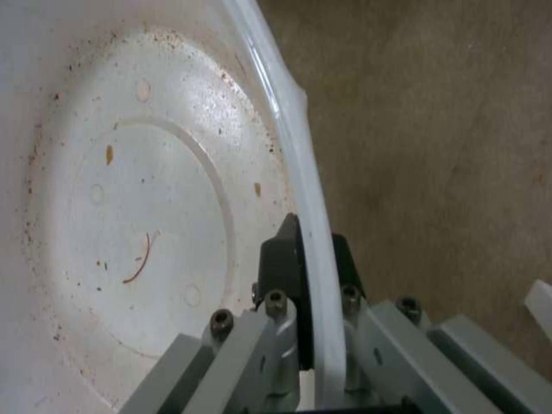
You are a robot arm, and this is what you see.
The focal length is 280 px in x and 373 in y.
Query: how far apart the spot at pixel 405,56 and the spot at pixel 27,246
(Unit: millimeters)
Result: I get 671 mm.
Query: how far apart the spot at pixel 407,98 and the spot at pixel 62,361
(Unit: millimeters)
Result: I get 667 mm.
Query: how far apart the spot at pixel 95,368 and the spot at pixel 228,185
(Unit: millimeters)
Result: I get 126 mm.
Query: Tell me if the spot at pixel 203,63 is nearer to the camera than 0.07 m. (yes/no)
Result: no
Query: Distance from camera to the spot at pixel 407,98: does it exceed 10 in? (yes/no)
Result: yes
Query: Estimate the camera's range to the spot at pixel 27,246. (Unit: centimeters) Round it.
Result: Maybe 18 cm.
